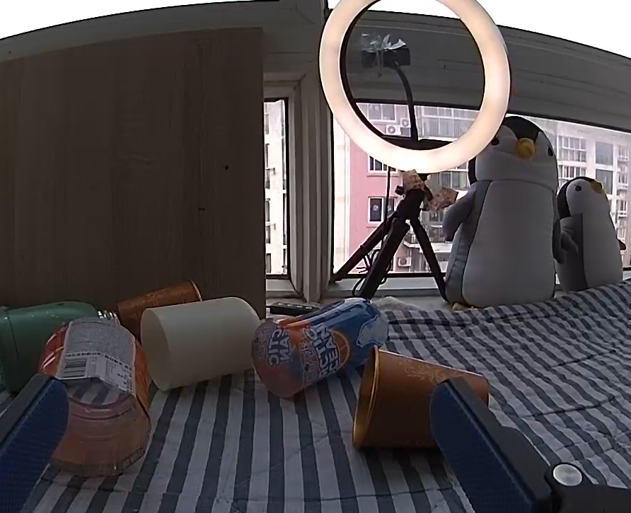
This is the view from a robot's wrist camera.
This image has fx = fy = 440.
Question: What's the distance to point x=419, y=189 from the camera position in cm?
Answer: 58.0 centimeters

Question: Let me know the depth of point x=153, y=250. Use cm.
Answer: 56.7 centimeters

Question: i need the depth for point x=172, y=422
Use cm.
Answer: 31.2 centimeters

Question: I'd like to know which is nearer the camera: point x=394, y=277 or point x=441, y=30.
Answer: point x=441, y=30

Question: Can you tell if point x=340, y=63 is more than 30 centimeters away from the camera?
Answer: yes

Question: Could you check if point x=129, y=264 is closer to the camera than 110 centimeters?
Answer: yes

